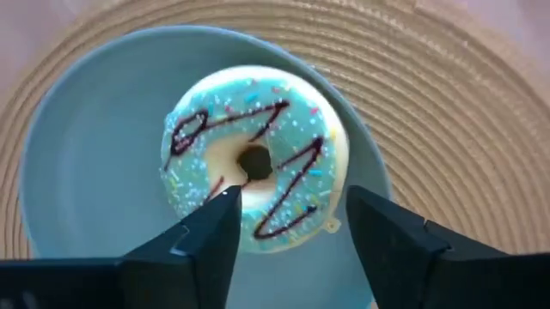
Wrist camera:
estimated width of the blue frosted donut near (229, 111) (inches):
3.0
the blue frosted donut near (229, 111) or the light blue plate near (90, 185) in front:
blue frosted donut
